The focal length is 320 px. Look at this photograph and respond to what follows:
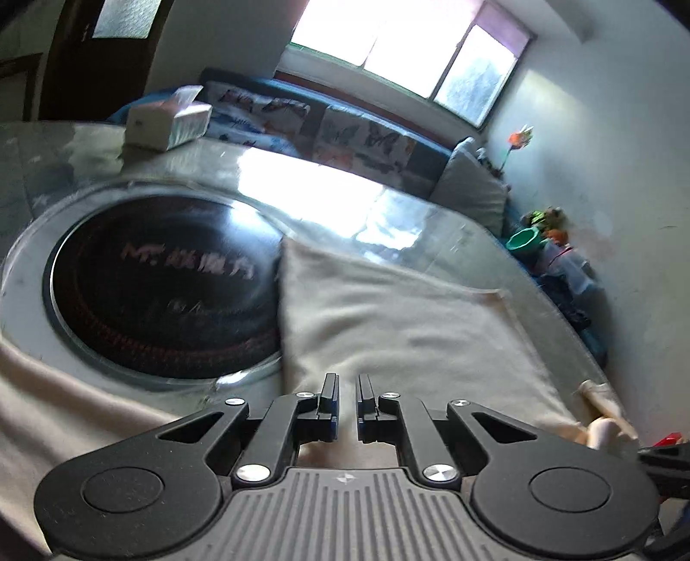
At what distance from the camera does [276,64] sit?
4.879 feet

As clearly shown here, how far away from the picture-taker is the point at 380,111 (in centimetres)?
211.7

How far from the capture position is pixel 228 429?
0.081 m

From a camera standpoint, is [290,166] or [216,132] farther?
[216,132]

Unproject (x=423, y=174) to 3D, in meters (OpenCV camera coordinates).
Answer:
(0.523, -0.872, 2.011)

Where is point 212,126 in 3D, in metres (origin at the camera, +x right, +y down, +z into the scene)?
(-0.651, -0.854, 1.283)

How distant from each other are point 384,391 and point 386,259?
0.195m

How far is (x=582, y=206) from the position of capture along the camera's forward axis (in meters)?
1.755

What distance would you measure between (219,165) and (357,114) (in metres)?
1.567

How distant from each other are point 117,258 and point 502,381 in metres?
0.345

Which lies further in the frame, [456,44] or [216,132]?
[456,44]

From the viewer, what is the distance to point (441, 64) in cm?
222.7

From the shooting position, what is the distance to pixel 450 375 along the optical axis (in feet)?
0.801

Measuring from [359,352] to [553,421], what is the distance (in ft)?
0.677

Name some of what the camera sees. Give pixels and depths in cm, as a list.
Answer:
- black round cooker plate (151, 294): 19.3 cm
- tissue box (168, 125): 33.3 cm
- beige garment (410, 327): 27.1 cm

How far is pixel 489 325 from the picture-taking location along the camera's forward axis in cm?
33.4

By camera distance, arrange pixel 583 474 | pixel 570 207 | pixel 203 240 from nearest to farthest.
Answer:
pixel 583 474 → pixel 203 240 → pixel 570 207

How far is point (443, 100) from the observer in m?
2.488
